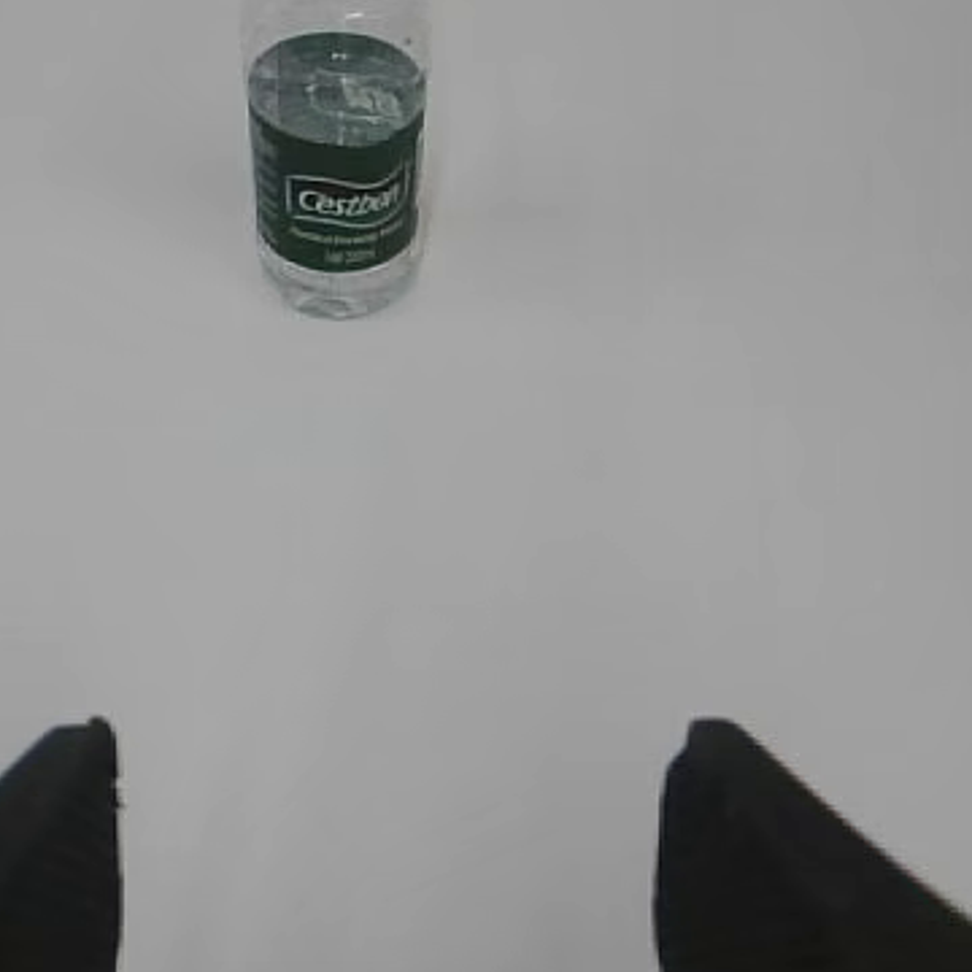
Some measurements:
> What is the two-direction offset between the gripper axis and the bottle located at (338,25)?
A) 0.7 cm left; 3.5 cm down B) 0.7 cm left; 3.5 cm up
B
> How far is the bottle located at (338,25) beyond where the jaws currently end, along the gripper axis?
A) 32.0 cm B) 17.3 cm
A
